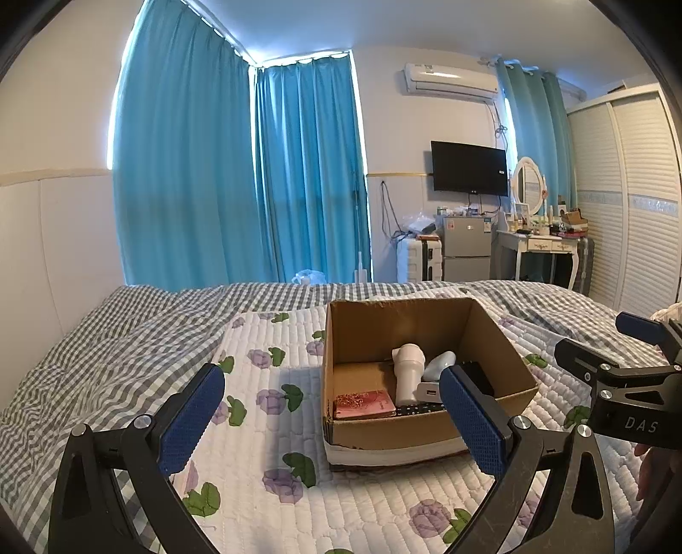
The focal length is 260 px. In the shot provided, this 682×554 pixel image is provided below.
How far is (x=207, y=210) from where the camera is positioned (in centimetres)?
137.6

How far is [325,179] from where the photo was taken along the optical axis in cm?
215.6

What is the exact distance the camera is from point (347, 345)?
1.241 ft

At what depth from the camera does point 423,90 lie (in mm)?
1708

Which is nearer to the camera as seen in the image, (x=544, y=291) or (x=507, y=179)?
(x=544, y=291)

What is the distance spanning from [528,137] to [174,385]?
2.854 meters

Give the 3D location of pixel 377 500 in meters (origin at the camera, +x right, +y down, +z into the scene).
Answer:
(0.046, 0.208, 0.196)

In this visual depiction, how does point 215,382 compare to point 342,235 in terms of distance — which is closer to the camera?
point 215,382

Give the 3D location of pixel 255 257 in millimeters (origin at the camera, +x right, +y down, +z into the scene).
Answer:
(-631, -285, 2120)

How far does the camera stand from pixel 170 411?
0.064 meters

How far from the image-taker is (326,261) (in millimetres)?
2366

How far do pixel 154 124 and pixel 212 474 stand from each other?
1427 mm

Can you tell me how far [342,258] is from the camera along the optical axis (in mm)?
2358

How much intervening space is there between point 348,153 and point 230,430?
7.564ft

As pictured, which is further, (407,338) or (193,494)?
(407,338)

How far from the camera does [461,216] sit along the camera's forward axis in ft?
5.733

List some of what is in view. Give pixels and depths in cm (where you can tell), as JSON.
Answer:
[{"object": "black remote", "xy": [420, 409]}, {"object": "red patterned case", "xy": [365, 405], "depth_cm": 28.3}, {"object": "grey checked blanket", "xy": [107, 341], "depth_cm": 47.3}, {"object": "white quilt", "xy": [264, 426], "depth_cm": 27.6}, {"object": "open cardboard box", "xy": [426, 430], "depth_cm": 19.4}, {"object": "white hair dryer", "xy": [408, 370], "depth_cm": 33.0}]

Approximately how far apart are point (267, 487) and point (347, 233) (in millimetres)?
2222
